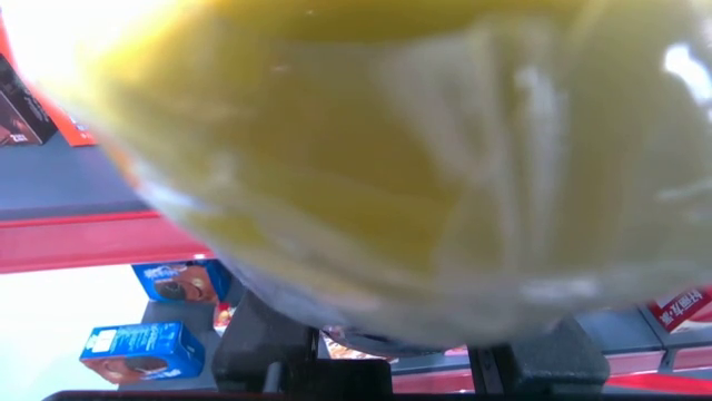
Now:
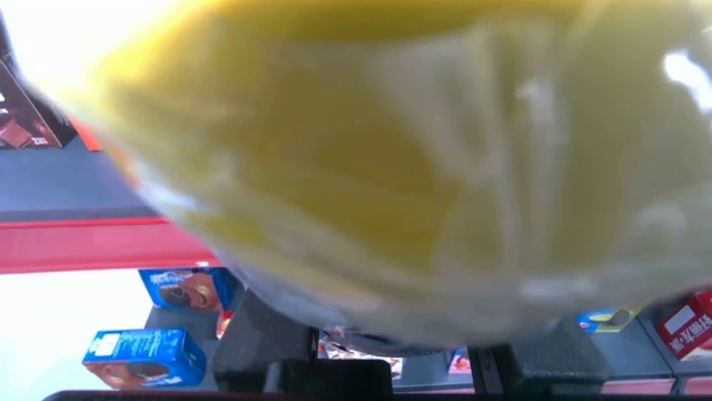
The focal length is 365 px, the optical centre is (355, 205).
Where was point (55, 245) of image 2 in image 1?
[41, 244]
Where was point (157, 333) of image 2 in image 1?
[154, 327]
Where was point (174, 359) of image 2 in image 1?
[172, 352]
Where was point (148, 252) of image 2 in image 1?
[141, 247]
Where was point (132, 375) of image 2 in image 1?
[131, 370]
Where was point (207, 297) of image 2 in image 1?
[203, 290]
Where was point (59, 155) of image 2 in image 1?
[41, 152]
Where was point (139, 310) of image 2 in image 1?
[134, 303]
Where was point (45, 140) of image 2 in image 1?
[24, 137]
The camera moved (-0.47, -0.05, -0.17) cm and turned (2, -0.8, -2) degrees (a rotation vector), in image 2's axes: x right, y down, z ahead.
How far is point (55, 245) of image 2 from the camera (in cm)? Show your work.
Match in image 1: (41, 244)
Lens distortion: small
Without the rotation = (41, 244) rotated by (-2, 0.8, 2) degrees = (47, 246)
Disparity in x = 47 - 55 = -8 px, too small to triangulate
Depth ≈ 28.3 cm
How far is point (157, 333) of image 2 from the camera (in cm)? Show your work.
Match in image 1: (154, 327)
Lens distortion: small
Without the rotation = (154, 327) rotated by (-2, 0.8, 2) degrees = (154, 333)
Disparity in x = 154 - 157 = -3 px, too small to triangulate
Depth ≈ 49.6 cm
